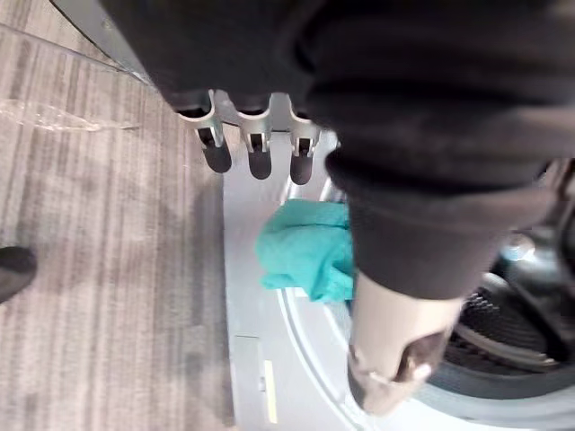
I need the actual distance from the teal cloth at pixel (305, 247) to the spot at pixel (491, 385), not the on-screen one. Give it in cm. Leave out the unit.
21.7
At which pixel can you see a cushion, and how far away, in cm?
Not in the image.
